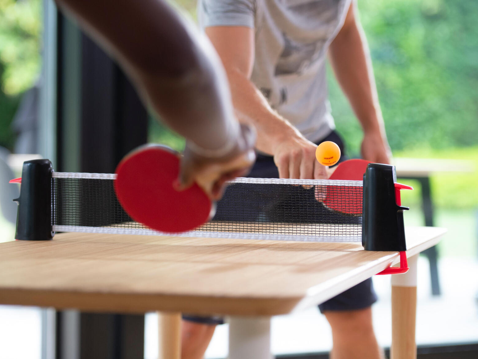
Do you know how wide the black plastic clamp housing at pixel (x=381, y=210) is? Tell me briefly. Probably around 8 centimetres.
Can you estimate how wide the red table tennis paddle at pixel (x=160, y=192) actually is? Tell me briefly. Around 15 centimetres across.
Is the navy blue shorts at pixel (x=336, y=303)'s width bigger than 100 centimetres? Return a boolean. False
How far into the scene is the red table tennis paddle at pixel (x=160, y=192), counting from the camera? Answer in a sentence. That's 115 centimetres.
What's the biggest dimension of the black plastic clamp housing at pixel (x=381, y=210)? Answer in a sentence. I'd put the black plastic clamp housing at pixel (x=381, y=210) at 15 centimetres.
